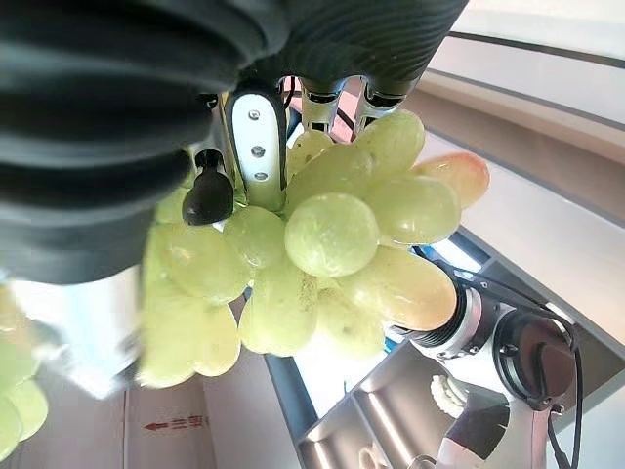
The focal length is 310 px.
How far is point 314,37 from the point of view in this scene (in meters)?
0.070

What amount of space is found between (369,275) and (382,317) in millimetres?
19

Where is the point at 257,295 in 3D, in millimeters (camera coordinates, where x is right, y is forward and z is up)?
(-15, 114, -17)

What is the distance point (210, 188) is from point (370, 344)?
80mm

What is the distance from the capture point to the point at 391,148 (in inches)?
4.56

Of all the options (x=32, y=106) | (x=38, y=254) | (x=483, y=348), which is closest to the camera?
(x=32, y=106)

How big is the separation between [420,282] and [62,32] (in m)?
0.108

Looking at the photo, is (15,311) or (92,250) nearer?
(92,250)

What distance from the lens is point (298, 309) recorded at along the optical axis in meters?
0.109

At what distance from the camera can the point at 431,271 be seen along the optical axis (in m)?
0.112

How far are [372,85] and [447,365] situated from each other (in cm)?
32.4

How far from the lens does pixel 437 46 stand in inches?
3.35

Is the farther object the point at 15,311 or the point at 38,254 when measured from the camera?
the point at 15,311

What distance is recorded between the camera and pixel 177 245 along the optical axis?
0.105 meters

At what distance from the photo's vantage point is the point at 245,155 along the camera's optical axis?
0.326 feet

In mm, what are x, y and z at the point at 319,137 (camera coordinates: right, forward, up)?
(11, 153, 57)

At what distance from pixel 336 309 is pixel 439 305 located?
3.8 cm

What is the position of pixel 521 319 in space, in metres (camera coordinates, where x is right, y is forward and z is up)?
(0.213, 0.292, -0.066)

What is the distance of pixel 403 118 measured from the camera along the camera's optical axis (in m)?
0.120

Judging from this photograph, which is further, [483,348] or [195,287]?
[483,348]

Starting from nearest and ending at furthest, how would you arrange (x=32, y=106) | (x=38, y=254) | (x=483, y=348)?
(x=32, y=106) → (x=38, y=254) → (x=483, y=348)

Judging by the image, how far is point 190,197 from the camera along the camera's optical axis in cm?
10.2

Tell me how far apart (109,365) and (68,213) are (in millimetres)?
58
